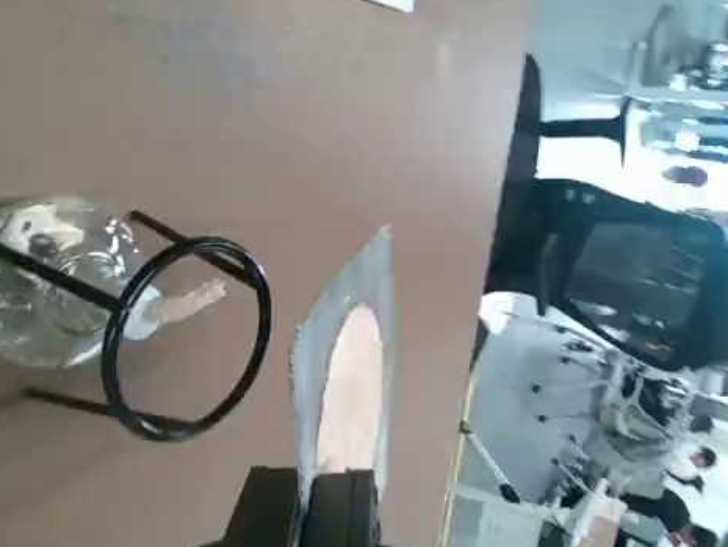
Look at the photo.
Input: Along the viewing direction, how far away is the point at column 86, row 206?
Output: Its depth is about 28.8 cm.
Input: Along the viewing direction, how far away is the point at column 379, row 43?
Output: Its depth is about 49.6 cm.
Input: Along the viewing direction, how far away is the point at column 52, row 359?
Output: Its depth is about 26.6 cm.
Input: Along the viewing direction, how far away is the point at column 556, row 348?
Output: Its depth is about 419.7 cm.
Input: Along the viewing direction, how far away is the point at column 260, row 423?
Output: Its depth is about 47.5 cm.
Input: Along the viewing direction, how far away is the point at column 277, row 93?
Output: Its depth is about 41.4 cm.
